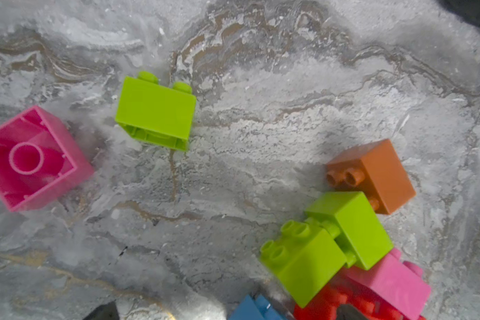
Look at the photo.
Give me the range from the camera to the pink brick at (391,278). A rough figure will do. Answer in a sentence.
The camera is 12 centimetres from the pink brick at (391,278).
Tell me if the lime brick at (156,109) would slide into a 8 centimetres opening without touching the sides. Return a boolean.
True
Report the depth value at the lime brick at (156,109). A rough figure will do. Tell me briefly.
Roughly 10 centimetres.
need distance the lime brick at (156,109) to the pink brick at (391,278)
A rough figure will do. Tell me briefly.
Best guess: 14 centimetres.
